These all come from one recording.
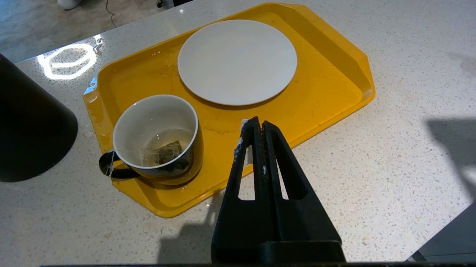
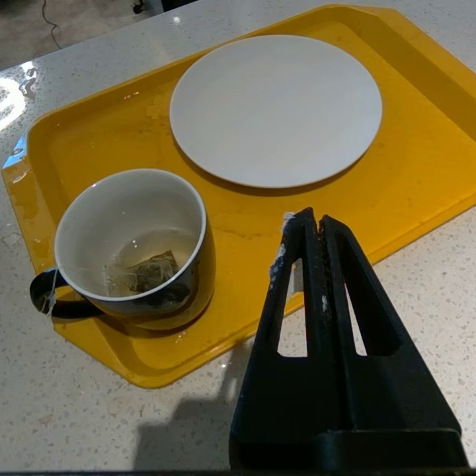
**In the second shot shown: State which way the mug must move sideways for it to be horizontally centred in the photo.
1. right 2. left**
1. right

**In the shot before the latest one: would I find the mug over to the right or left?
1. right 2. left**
2. left

